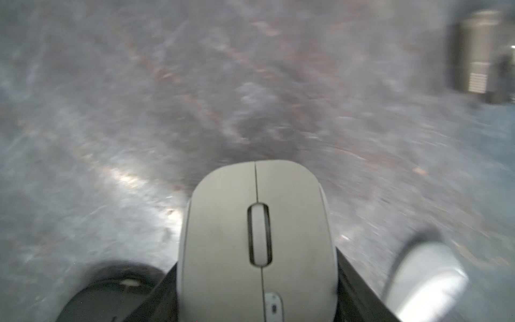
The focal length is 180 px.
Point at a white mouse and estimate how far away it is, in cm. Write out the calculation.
Pixel: (226, 269)
Edges: (180, 241), (332, 241)
Size in pixels = 332 − 180 = 152 px
Real size ≈ 5.5 cm
Distance from the camera = focal length × real size ÷ size in pixels = 180 × 5.5 ÷ 152 = 6.5 cm
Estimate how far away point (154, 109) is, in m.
0.105
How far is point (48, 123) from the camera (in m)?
0.094
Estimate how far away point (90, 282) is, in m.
0.115
